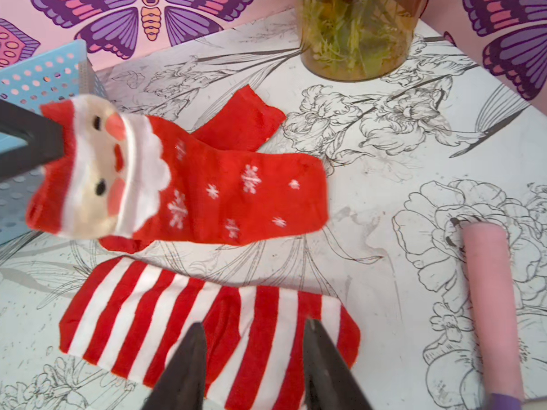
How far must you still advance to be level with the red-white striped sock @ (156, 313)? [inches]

Around 4.2 in.

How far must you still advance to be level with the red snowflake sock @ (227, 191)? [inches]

Around 6.8 in.

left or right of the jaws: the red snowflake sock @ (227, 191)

Left.

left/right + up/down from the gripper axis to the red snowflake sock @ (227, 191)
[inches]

1.0 in left; 2.1 in down.

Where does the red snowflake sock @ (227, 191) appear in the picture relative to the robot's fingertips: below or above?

Above.

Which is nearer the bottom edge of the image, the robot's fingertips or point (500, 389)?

Point (500, 389).

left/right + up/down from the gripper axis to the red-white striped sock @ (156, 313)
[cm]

8.0 cm left; 12.0 cm down.

